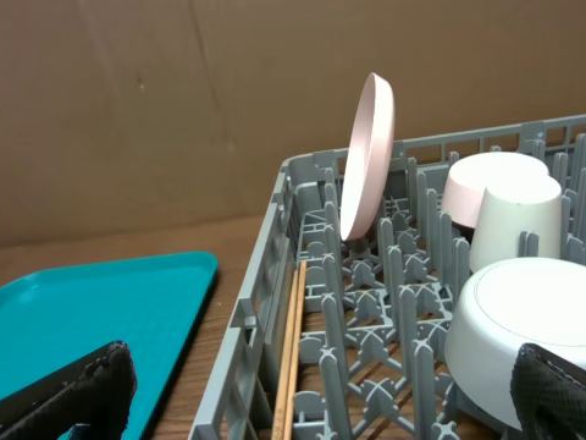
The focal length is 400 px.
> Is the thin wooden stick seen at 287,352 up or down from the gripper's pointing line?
Down
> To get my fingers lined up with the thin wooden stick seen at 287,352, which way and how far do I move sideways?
Left by 0.028m
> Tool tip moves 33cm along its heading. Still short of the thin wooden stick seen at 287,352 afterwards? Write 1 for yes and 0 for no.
0
